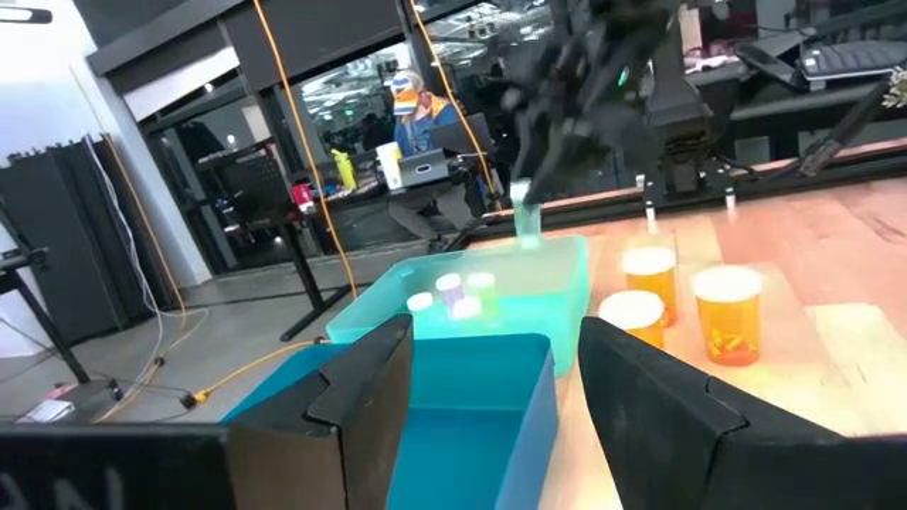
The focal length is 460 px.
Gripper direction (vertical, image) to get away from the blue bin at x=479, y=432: up.
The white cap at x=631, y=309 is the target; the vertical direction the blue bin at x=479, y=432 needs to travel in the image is up.
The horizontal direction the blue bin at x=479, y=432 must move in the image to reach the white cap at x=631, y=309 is right.
